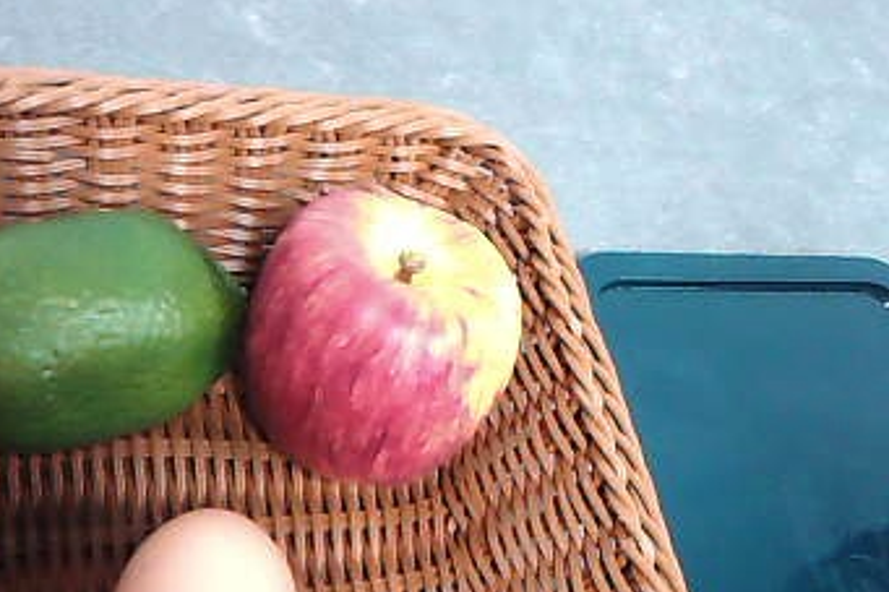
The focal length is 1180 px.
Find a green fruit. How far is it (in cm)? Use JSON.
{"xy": [71, 329], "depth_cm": 27.5}
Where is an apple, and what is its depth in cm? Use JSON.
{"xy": [384, 309], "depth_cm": 28.5}
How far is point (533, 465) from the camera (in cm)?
32.9
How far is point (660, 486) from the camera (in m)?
0.389
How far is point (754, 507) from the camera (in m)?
0.399
